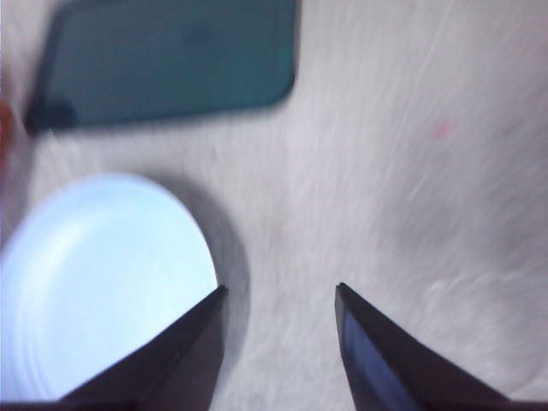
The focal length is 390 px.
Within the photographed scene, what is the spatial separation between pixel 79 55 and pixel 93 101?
57 millimetres

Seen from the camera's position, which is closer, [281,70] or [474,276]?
[474,276]

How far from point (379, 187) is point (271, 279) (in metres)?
0.091

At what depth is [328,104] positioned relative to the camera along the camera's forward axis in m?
0.266

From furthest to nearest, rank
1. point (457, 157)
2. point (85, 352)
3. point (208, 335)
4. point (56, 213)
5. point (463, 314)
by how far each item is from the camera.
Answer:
point (56, 213), point (85, 352), point (457, 157), point (463, 314), point (208, 335)

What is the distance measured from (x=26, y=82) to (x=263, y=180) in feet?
0.914

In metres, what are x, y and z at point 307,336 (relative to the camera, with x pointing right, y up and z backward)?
(0.016, -0.080, -0.234)

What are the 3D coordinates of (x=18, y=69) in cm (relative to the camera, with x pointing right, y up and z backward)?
(-26.3, 13.5, -38.8)

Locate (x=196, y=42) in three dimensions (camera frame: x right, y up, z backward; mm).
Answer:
(-68, 129, -310)

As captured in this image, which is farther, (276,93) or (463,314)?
(276,93)

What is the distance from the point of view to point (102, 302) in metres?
0.288

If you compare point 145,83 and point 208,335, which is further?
point 145,83

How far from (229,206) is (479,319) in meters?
0.168

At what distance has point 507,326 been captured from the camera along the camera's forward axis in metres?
0.202

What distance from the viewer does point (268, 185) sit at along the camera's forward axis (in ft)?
0.877

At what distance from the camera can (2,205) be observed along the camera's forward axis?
1.154ft

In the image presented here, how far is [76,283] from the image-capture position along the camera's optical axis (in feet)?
0.986

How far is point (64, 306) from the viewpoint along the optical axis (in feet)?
0.981

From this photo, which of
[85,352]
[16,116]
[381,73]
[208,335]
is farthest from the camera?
[16,116]

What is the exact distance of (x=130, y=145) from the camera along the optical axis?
0.317 metres

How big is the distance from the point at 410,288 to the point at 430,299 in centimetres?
1.1

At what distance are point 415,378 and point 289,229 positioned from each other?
184mm

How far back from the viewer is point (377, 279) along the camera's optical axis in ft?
0.750
